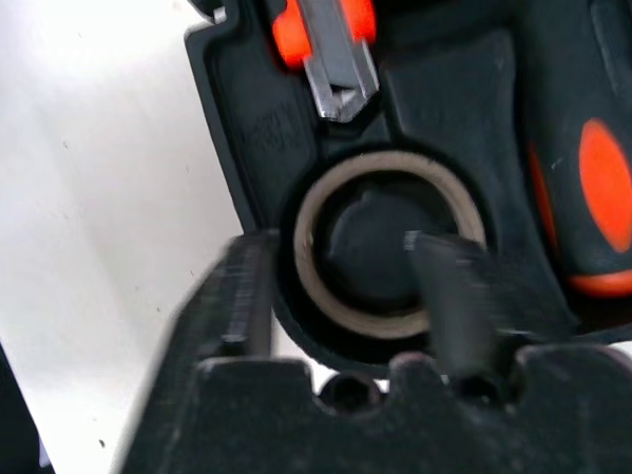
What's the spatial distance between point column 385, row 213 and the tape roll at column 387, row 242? Roughly 8 mm in a straight line.
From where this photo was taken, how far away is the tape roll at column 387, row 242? Somewhere near 111 mm.
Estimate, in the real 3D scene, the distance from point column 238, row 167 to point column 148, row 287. roughly 59 mm
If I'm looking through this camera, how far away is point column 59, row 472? Depth: 142 mm.
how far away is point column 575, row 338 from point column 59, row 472 It comes to 165 mm.
